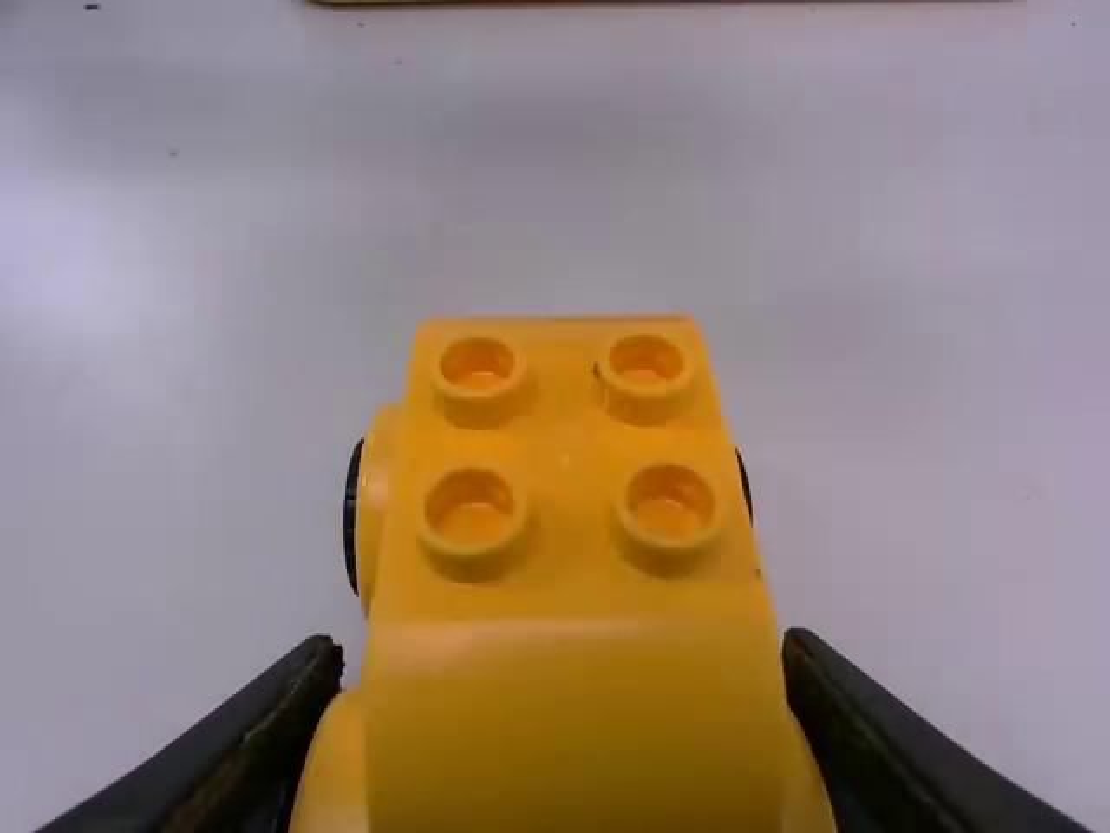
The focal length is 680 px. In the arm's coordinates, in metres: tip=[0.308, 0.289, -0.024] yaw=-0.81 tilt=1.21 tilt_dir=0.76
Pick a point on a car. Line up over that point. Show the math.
Car: at (573, 582)
Spot straight below the gripper: (562, 674)
Gap right in the image ≈ 0.001 m
Gap up in the image ≈ -0.008 m (as if seen from straight overhead; perspective puts the point's pixel above the landing spot)
Image right, in the arm's axes = (cos(yaw), sin(yaw)) = (cos(-0.81), sin(-0.81)) = (0.689, -0.724)
Image up, in the arm's axes = (-sin(yaw), cos(yaw)) = (0.724, 0.689)
Move = gap right × image right + gap up × image up = 0.001 × (0.689, -0.724) + (-0.008) × (0.724, 0.689) = (-0.005, -0.006) m
Goal = tip + move = (0.308, 0.289) + (-0.005, -0.006) = (0.303, 0.283) m
Distance to move = √((-0.005)² + (-0.006)²) = 0.008 m
Already lined up (within 0.02 m)? 0.008 < 0.02, so yes
